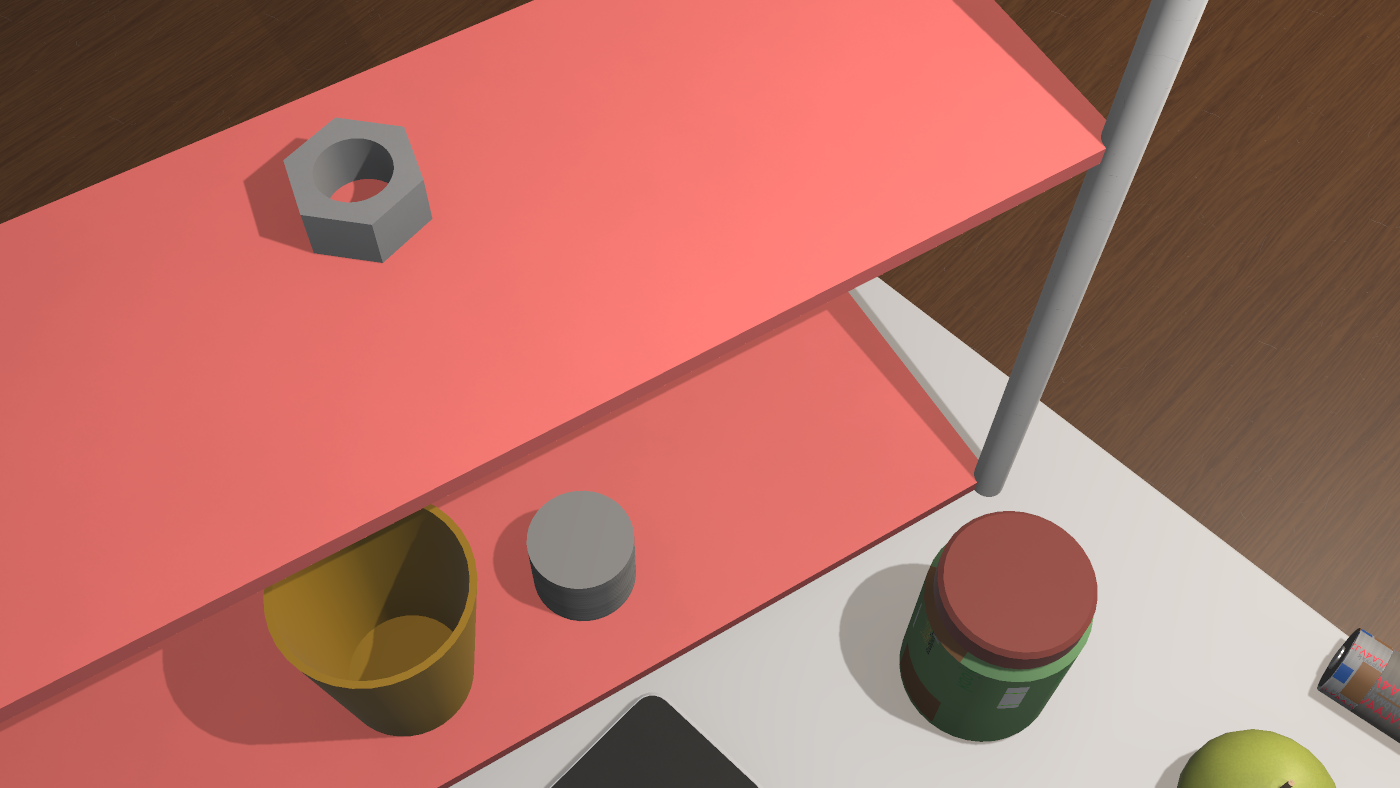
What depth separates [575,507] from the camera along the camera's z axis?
668 millimetres

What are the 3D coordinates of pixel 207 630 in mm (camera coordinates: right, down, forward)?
(-218, 105, 676)

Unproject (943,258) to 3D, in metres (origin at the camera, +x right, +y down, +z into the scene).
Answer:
(0.244, -0.136, 1.531)

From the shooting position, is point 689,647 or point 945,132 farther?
point 689,647

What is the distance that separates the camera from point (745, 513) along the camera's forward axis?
0.709 meters

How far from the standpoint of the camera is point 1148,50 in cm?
46.2

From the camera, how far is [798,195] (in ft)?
1.617

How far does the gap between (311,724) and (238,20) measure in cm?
120.8

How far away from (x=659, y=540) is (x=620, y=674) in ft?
0.218

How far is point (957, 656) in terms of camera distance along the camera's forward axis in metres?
0.595

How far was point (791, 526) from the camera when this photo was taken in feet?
2.315

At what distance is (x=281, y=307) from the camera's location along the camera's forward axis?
1.537 feet

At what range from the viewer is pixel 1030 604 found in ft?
1.923

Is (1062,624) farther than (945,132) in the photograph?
Yes

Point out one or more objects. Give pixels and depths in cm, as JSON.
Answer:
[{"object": "battery", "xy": [1366, 681], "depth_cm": 64.9}, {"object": "cup", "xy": [386, 623], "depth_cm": 67.5}]

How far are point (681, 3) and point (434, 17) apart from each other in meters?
1.215

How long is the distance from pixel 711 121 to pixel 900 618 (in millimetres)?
280

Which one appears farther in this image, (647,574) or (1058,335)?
(647,574)
